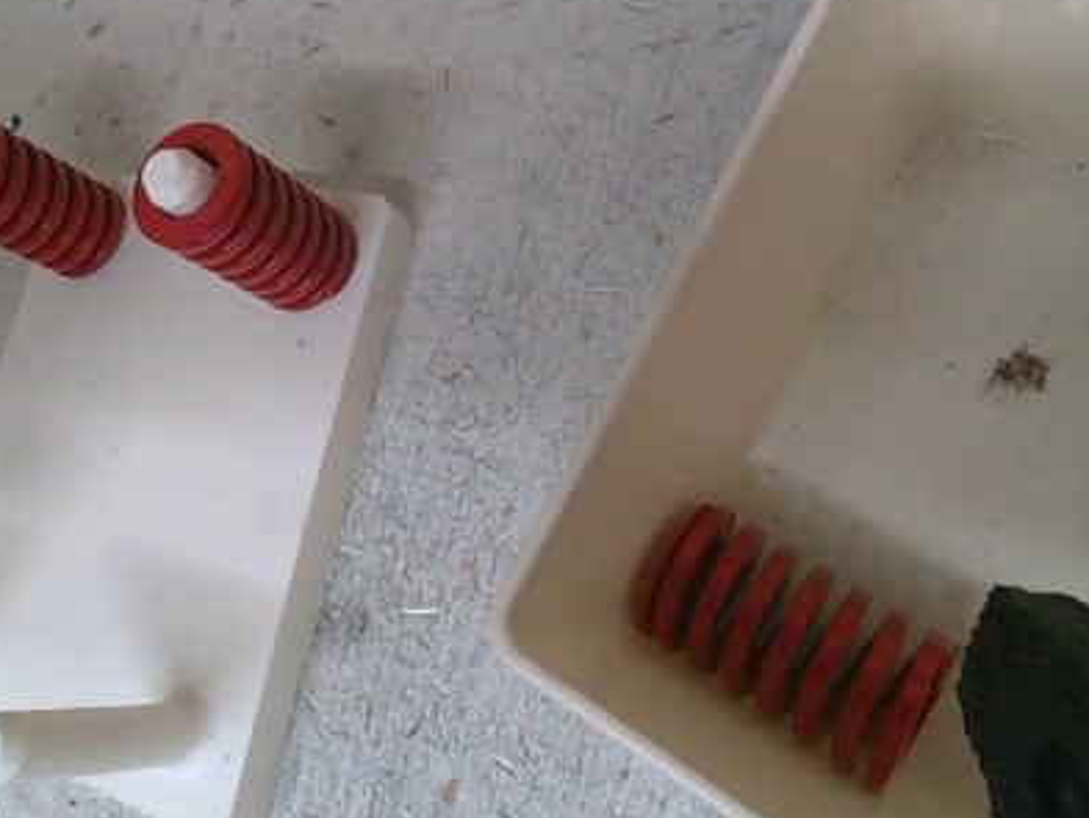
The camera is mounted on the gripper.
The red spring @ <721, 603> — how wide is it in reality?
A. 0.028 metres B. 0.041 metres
A

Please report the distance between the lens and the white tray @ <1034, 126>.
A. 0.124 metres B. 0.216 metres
B

